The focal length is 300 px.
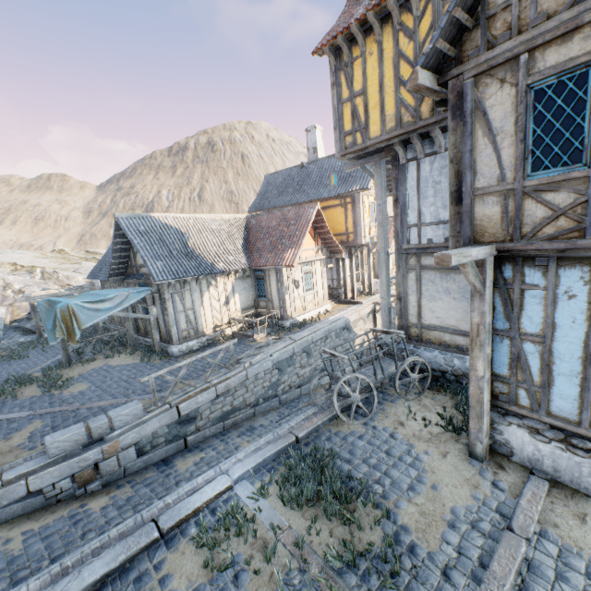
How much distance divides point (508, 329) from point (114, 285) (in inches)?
749

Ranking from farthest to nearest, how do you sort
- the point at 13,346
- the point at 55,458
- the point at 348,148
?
the point at 13,346 → the point at 348,148 → the point at 55,458

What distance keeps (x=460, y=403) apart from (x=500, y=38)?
23.7 feet

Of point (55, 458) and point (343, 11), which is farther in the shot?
point (343, 11)

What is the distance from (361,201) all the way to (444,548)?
16.4 m

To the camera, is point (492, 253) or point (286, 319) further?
point (286, 319)

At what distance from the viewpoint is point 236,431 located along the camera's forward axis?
33.3ft

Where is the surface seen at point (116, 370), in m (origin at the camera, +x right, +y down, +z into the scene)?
(-7.33, 3.09, 12.12)

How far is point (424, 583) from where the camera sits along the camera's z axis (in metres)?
3.83

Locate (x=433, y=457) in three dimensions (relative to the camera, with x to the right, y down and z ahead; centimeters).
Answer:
(276, 324, 591)

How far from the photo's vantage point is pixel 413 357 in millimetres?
7797

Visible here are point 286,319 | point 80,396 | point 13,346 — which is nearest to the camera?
point 80,396

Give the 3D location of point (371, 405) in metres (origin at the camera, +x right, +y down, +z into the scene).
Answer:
(2.04, 2.95, 7.89)

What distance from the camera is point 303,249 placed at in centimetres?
1623

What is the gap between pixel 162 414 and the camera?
849cm

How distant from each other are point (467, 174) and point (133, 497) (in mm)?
9937

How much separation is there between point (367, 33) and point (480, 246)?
6.96 metres

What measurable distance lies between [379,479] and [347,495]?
0.83 metres

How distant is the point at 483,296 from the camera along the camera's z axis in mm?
5086

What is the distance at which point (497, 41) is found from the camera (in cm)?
455

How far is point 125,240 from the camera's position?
14211 millimetres

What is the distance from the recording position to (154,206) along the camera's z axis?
77812 millimetres

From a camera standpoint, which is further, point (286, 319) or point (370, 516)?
point (286, 319)
